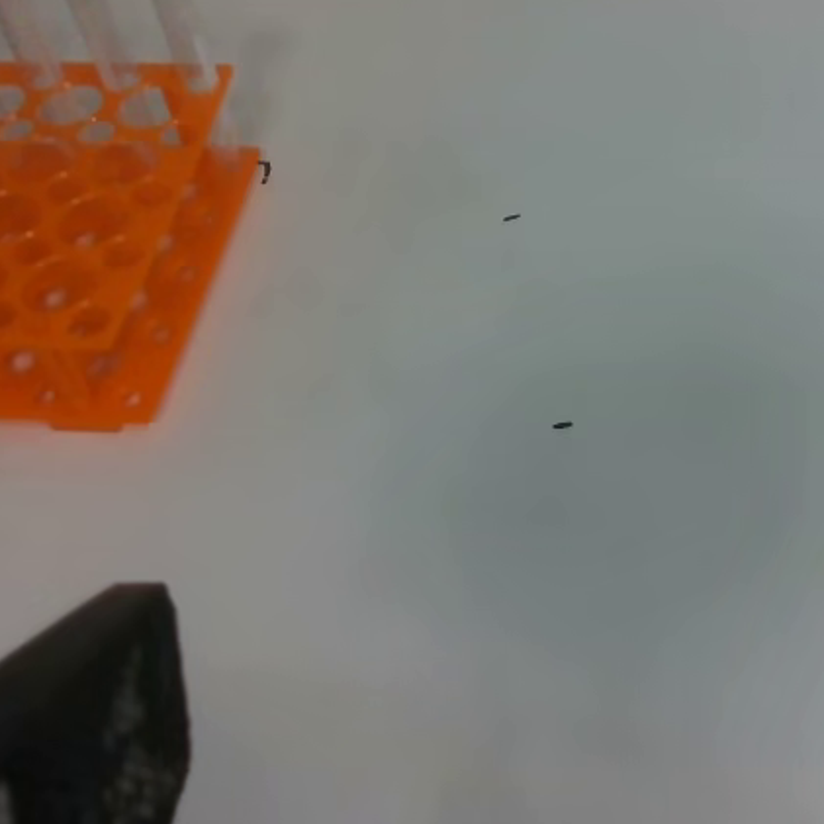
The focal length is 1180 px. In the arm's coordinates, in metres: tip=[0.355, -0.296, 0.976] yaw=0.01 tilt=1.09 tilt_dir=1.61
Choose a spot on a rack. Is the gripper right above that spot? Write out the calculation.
Rack: at (59, 282)
Spot straight below the gripper: below the picture
Offset right in the picture ≈ -0.218 m
Offset up in the picture ≈ 0.270 m
Picture right, in the arm's axes = (cos(yaw), sin(yaw)) = (cos(0.01), sin(0.01)) = (1.000, 0.010)
Picture up, in the arm's axes = (-sin(yaw), cos(yaw)) = (-0.010, 1.000)
Move = offset right × picture right + offset up × picture up = -0.218 × (1.000, 0.010) + 0.270 × (-0.010, 1.000) = (-0.221, 0.268) m
New position = tip + move = (0.355, -0.296) + (-0.221, 0.268) = (0.134, -0.028) m
Length of the move = √((-0.221)² + 0.268²) = 0.347 m
Lined up (within 0.02 m)? 0.347 ≥ 0.02, so no
